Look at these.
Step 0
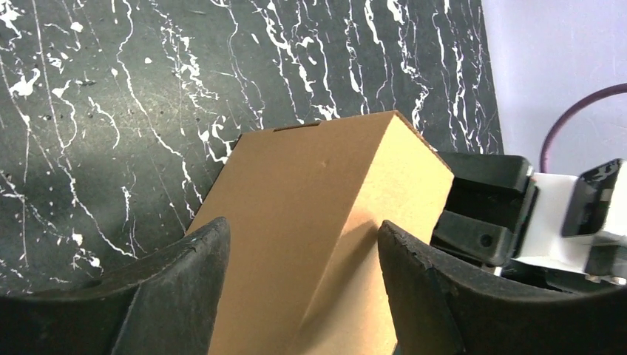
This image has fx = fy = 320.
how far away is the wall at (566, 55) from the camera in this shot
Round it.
52 cm
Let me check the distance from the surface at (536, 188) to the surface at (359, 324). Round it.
15 cm
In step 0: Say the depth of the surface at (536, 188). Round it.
20 cm
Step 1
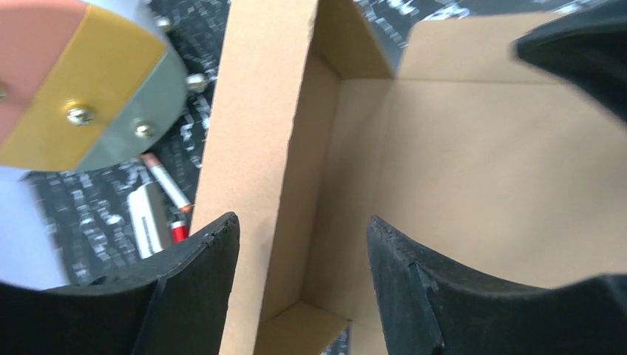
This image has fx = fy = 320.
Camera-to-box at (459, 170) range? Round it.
29 cm
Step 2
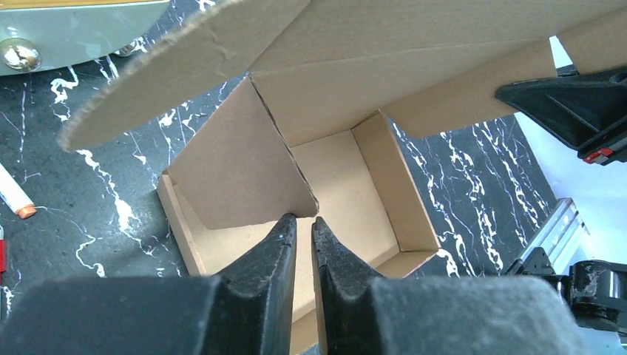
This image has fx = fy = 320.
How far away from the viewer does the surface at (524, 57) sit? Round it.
25 cm
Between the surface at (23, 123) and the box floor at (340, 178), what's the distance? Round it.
31 cm
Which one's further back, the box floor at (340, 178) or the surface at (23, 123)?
the box floor at (340, 178)
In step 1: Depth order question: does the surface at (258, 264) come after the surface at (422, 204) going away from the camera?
no
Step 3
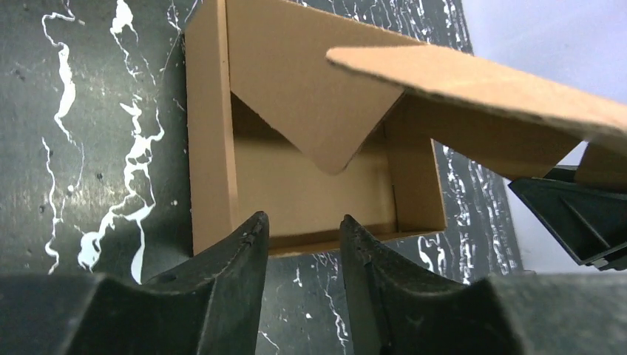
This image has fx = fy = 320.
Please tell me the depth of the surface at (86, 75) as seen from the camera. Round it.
20 cm
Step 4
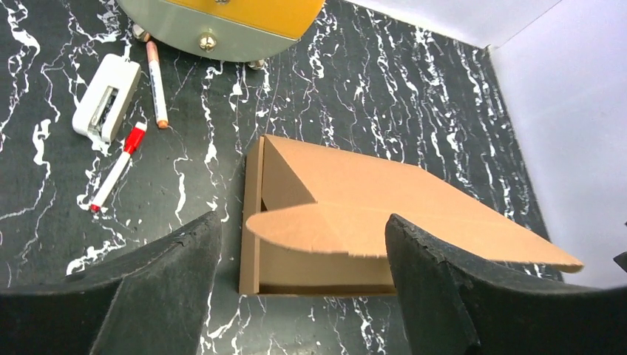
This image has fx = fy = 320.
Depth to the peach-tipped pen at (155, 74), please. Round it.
40 cm
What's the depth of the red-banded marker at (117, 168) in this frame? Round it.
35 cm
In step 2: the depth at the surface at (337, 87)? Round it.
20 cm
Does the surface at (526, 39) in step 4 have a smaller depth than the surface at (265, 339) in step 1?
no
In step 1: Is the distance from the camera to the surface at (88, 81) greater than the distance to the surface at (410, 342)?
yes
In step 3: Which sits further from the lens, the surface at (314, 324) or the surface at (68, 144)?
the surface at (314, 324)
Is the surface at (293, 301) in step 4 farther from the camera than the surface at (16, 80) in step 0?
yes
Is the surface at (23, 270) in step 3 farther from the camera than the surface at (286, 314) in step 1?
no
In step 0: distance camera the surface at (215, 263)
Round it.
12 cm
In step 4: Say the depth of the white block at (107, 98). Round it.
36 cm
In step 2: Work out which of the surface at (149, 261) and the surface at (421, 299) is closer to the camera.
the surface at (421, 299)
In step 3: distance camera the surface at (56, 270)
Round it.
18 cm
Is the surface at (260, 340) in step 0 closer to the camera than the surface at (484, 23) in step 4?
yes
